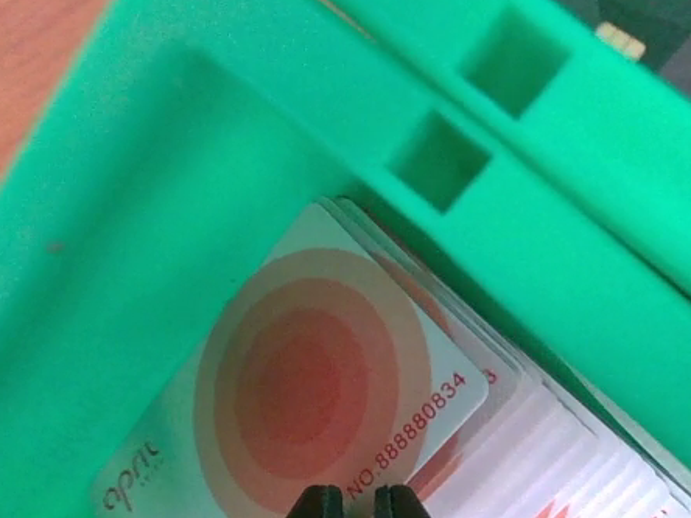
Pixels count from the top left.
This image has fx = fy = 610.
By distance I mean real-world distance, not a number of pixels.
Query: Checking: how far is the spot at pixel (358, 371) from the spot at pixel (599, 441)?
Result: 4.2 centimetres
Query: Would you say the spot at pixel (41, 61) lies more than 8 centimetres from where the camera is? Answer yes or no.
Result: yes
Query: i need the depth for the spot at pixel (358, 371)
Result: 10.9 centimetres
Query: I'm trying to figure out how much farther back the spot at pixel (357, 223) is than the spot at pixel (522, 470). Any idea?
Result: 2.1 centimetres
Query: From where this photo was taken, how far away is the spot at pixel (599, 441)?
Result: 9.9 centimetres
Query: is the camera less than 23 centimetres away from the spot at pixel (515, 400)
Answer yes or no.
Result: yes
